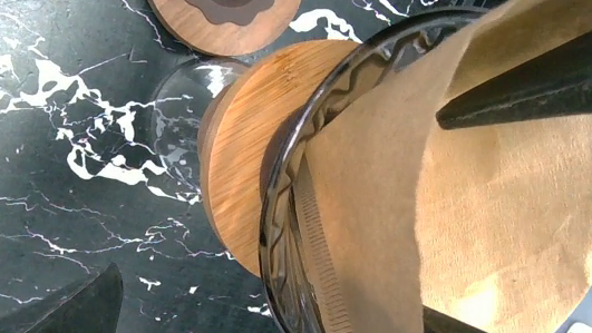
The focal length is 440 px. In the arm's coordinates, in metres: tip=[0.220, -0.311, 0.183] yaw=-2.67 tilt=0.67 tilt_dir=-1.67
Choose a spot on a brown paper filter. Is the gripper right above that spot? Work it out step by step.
Brown paper filter: at (473, 224)
Spot straight below the gripper: (232, 277)
Gap right in the picture ≈ 0.070 m
Gap up in the picture ≈ 0.020 m
Picture right, in the arm's axes = (cos(yaw), sin(yaw)) = (cos(-2.67), sin(-2.67)) = (-0.891, -0.454)
Picture up, in the arm's axes = (-sin(yaw), cos(yaw)) = (0.454, -0.891)
Move = gap right * picture right + gap up * picture up = 0.070 * (-0.891, -0.454) + 0.020 * (0.454, -0.891) = (-0.053, -0.050) m
Goal = tip + move = (0.220, -0.311) + (-0.053, -0.050) = (0.167, -0.361) m
Distance to move = sqrt((-0.053)^2 + (-0.050)^2) = 0.073 m
Lined up (within 0.02 m)? 0.073 >= 0.02, so no
